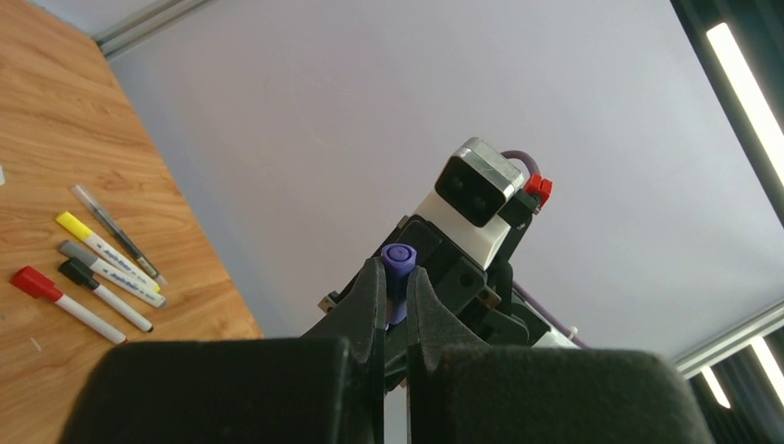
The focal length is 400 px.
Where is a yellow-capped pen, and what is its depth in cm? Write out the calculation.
Pixel: (67, 219)
Endpoints: (60, 215), (157, 291)
Apparent size = √((157 - 60)² + (291 - 215)²) = 123 px
Actual size ≈ 11.8 cm
Depth = focal length × actual size / apparent size = 400 × 11.8 / 123 = 38.4 cm
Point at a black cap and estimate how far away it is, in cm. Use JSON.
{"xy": [77, 272], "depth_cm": 35.6}
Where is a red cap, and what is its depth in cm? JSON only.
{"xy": [28, 279], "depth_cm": 30.8}
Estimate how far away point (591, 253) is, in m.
0.742
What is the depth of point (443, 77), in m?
0.721
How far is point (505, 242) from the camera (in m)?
0.324
